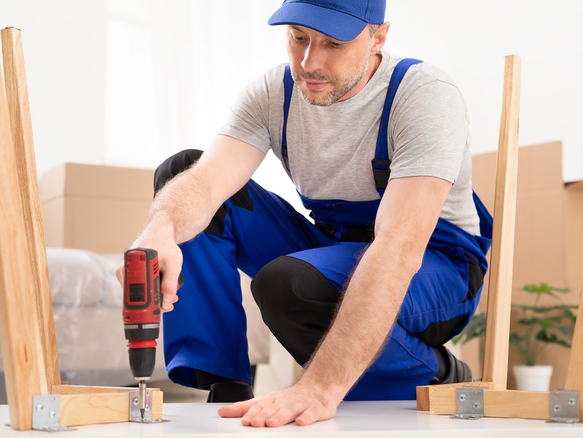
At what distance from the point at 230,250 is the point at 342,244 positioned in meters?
0.26

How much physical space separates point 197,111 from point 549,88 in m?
1.82

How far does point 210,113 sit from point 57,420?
9.51ft

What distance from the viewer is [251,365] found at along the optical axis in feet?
8.47

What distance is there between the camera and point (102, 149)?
3567 mm

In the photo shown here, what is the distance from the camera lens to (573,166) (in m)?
2.78

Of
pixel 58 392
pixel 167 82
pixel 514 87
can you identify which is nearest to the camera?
pixel 58 392

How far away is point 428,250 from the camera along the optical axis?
146cm

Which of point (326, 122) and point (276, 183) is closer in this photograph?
point (326, 122)

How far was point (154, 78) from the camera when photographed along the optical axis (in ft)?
12.0

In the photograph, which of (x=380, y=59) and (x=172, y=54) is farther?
(x=172, y=54)

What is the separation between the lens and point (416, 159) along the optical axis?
1206mm

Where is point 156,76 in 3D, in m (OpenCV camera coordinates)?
(-0.75, -0.79, 3.64)

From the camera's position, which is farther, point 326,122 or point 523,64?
point 523,64

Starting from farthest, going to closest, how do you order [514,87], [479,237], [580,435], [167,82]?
[167,82] → [479,237] → [514,87] → [580,435]

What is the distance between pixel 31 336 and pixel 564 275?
2.17 m

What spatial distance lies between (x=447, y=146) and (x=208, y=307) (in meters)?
0.60

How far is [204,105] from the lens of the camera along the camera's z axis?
11.9 ft

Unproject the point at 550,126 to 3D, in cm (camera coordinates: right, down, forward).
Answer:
(112, -40, 285)

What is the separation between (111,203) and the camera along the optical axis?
268 cm

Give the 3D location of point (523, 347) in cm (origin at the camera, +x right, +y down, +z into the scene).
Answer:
(90, 50, 256)

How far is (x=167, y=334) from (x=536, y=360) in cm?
170

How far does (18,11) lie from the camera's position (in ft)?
10.9
